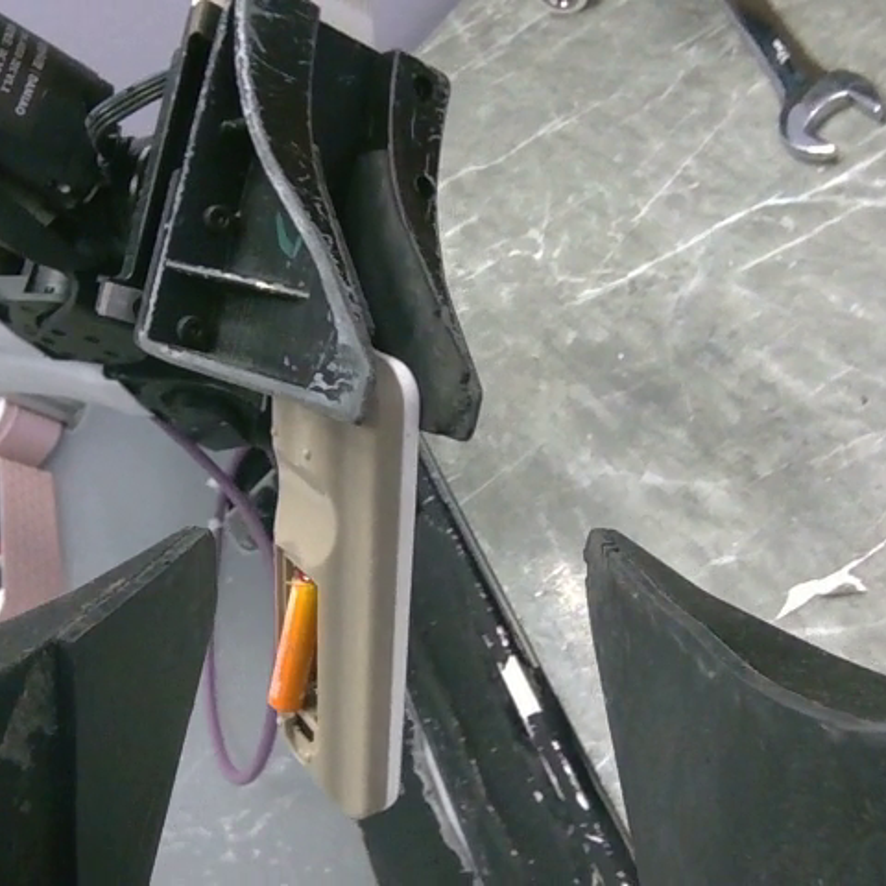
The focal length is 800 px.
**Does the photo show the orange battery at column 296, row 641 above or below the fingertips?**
below

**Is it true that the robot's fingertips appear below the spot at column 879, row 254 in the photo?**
yes

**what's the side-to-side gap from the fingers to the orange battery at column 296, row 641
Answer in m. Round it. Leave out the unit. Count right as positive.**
-0.03

